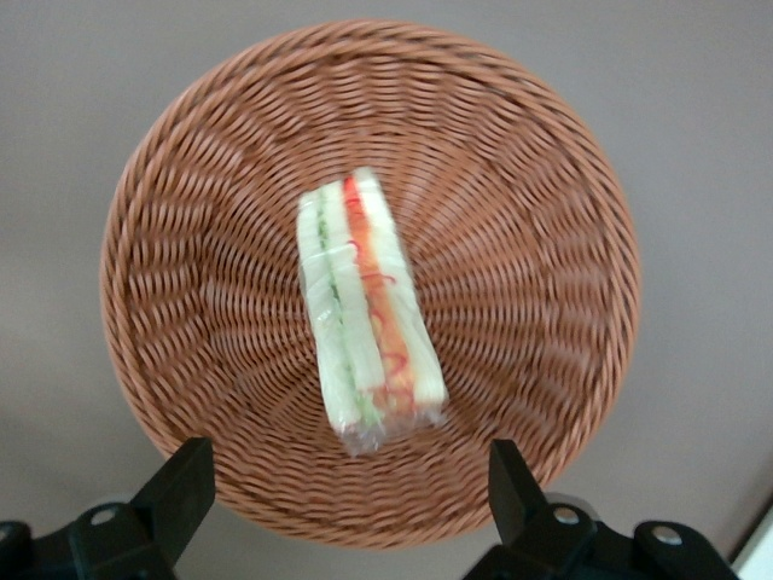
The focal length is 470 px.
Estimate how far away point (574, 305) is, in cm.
27.5
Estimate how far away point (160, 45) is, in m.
0.28
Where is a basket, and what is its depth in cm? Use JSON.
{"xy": [505, 199], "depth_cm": 28.3}
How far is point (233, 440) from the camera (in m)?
0.30
